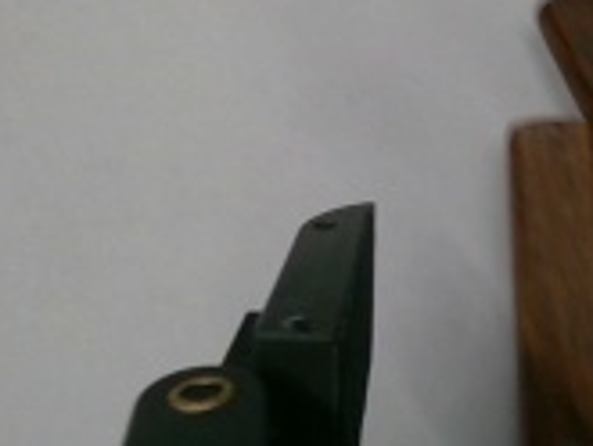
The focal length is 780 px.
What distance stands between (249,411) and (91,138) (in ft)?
0.366

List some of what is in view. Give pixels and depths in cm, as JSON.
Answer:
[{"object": "wooden handle", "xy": [558, 357], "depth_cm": 11.9}]

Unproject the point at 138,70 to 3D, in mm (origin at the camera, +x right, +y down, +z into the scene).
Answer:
(-33, -32, 172)

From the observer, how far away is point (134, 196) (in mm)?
159

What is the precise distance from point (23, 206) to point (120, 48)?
4.0cm

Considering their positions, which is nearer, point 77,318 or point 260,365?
point 260,365

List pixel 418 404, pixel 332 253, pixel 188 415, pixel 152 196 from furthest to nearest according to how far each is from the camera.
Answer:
pixel 152 196 → pixel 418 404 → pixel 332 253 → pixel 188 415

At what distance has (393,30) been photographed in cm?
16.3

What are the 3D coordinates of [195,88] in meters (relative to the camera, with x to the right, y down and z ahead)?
(-0.020, -0.028, 0.167)

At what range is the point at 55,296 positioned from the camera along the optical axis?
15.3 cm

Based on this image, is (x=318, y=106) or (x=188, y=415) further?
(x=318, y=106)

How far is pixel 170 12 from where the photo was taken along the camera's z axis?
0.177m

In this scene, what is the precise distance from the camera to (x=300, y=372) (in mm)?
72

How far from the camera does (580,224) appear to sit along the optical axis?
0.130m

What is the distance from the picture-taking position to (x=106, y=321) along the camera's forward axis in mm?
149

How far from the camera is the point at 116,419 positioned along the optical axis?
14.1 centimetres
